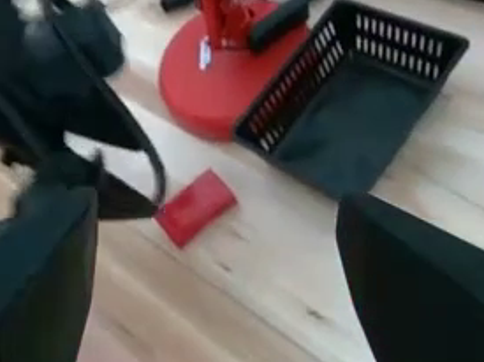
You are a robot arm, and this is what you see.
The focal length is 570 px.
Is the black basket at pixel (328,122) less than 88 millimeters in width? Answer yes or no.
No

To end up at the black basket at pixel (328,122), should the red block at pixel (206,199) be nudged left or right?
right

